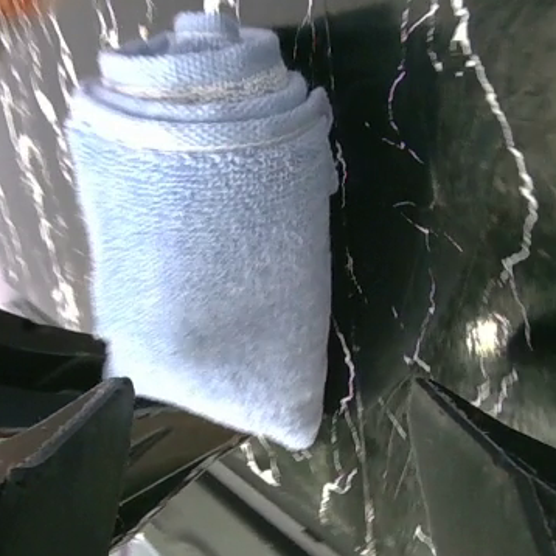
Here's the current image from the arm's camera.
What is the length of the light blue towel at its widest or tallest, whichever is longer? (Unit: cm) A rough figure will do.
around 11 centimetres
From this photo, how wide is the light blue towel? (Unit: cm) A rough figure will do.
6 centimetres, roughly.
